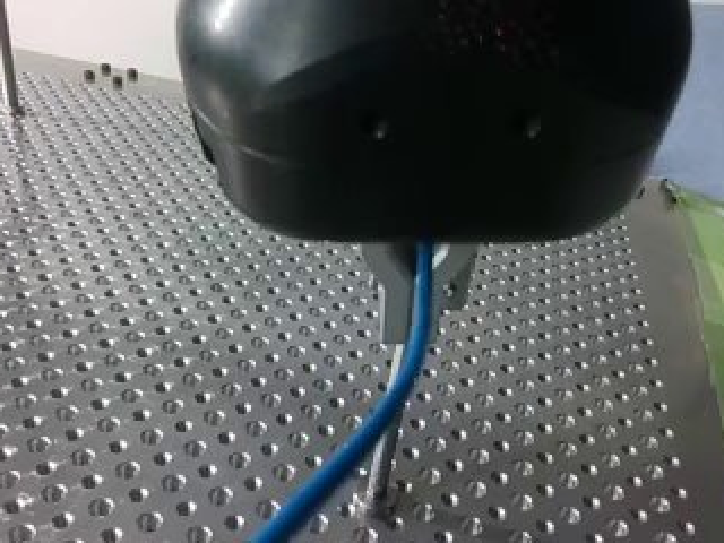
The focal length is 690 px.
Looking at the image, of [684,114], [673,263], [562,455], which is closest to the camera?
[562,455]

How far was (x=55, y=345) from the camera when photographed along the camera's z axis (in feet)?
1.114

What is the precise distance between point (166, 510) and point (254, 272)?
0.180m

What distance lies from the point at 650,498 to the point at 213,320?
234 mm

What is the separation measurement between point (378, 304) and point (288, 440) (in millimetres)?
125

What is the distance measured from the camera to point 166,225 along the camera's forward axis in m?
0.459

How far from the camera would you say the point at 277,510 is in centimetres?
27.3

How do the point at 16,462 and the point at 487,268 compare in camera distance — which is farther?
the point at 487,268

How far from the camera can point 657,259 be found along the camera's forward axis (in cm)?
50.9

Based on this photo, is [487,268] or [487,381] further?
[487,268]

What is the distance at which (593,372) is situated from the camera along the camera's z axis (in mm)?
378

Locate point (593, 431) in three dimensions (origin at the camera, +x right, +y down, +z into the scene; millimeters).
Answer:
(114, 78, 337)

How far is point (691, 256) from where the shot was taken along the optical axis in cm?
52.0

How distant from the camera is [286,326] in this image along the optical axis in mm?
377

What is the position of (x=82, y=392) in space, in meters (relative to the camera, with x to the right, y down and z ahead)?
(-0.128, 0.055, 0.313)

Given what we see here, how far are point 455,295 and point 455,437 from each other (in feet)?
0.432

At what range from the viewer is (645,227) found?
0.556 meters

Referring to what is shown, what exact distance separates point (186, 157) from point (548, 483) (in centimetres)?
38.4

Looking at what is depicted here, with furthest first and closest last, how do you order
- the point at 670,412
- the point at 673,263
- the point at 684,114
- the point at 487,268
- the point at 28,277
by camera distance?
the point at 684,114 → the point at 673,263 → the point at 487,268 → the point at 28,277 → the point at 670,412

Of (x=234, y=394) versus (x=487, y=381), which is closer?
(x=234, y=394)

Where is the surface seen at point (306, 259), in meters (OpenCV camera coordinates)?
(-0.036, -0.008, 0.442)

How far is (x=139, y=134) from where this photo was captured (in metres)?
0.583

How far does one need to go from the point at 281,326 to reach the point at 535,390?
0.139 m
